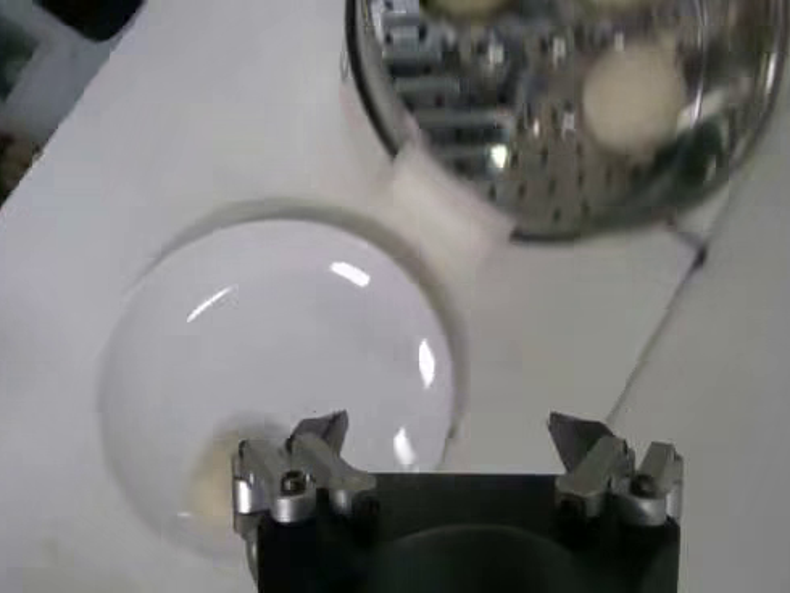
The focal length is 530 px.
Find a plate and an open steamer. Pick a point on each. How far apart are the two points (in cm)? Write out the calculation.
Plate: pixel (291, 371), depth ≈ 48.9 cm
Open steamer: pixel (581, 111), depth ≈ 39.0 cm
Gap in the image plane ≈ 31.6 cm
Depth gap = 48.9 - 39.0 = 9.9 cm
Straight-line distance = √(gap in the image plane² + depth gap²) = √(31.6² + 9.9²) = 33.1 cm
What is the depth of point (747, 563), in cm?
61.2
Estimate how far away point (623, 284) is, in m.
0.568
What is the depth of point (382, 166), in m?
0.506
